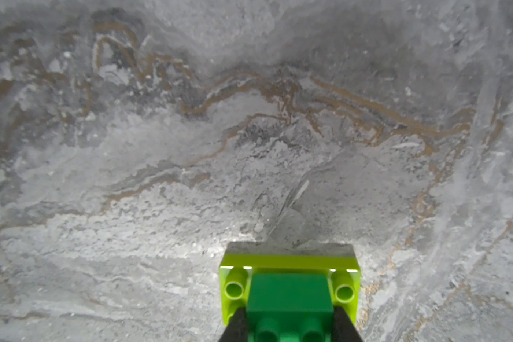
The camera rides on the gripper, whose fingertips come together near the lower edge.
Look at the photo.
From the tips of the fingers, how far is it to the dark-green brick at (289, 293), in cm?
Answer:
1.3 cm
